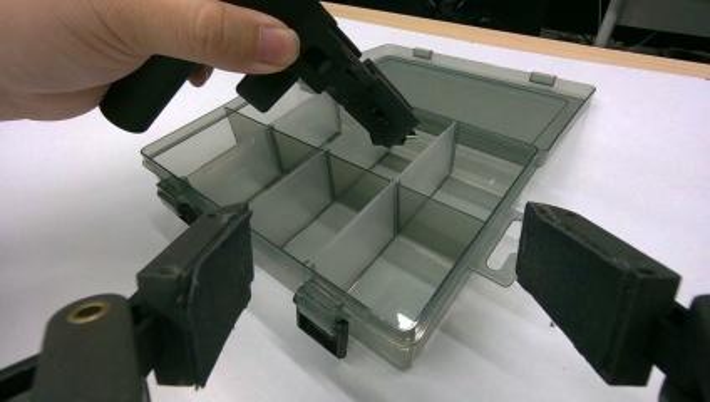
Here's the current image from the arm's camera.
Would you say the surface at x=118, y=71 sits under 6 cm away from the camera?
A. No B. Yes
A. No
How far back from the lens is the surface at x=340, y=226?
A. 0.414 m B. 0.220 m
B. 0.220 m
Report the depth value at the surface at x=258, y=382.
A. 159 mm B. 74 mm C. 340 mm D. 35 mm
A. 159 mm
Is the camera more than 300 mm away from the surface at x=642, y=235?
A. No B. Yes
A. No
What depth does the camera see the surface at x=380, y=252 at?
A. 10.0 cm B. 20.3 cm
B. 20.3 cm
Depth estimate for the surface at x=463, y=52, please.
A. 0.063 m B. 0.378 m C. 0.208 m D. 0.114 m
B. 0.378 m
